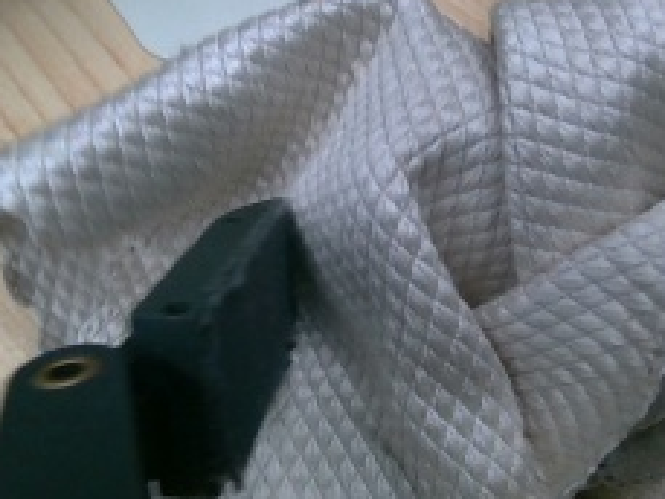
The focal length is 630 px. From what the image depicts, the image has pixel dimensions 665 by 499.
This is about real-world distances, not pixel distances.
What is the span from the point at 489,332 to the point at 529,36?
3.8cm

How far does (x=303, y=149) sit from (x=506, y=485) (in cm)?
5.7

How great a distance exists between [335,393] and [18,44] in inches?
4.72

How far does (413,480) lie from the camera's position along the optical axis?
8.5 cm

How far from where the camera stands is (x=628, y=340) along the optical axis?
0.070 metres

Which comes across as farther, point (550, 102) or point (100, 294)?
point (100, 294)

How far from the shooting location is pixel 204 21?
15.4 cm

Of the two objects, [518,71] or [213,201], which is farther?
[213,201]

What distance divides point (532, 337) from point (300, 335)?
3.8 centimetres

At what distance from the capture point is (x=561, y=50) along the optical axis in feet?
0.249

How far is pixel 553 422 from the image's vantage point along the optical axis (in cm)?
7.5

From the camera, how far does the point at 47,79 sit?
6.02 inches

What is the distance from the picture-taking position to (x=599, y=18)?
77 mm

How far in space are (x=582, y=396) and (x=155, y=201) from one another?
6.8cm

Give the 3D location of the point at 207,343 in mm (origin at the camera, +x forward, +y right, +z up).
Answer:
(65, -12, -9)

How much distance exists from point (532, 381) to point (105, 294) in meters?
0.069

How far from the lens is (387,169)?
0.078 meters

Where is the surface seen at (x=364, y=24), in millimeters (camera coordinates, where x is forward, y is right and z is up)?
(93, 5, 34)

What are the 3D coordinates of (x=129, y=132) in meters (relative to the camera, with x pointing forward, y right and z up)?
(0.096, -0.029, 0.017)

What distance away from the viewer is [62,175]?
0.099 m

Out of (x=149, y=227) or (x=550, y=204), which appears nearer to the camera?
(x=550, y=204)
